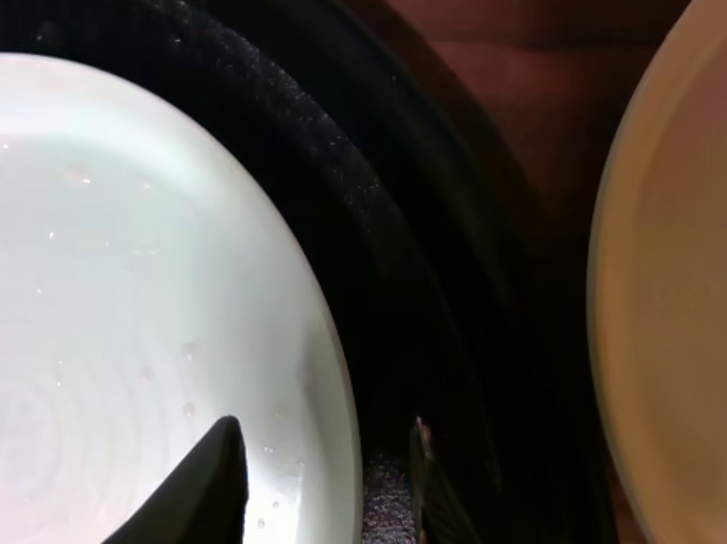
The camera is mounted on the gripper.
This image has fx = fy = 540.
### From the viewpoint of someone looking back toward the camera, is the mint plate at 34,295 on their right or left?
right

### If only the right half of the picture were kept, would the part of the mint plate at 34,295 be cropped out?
yes

